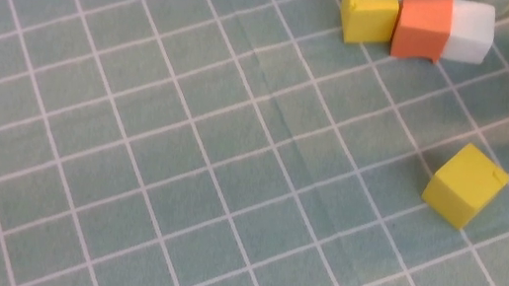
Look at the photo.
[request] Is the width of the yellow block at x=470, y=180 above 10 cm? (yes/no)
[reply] no
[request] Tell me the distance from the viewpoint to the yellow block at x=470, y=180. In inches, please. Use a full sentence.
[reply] The estimated depth of the yellow block at x=470, y=180 from the camera is 15.0 in.
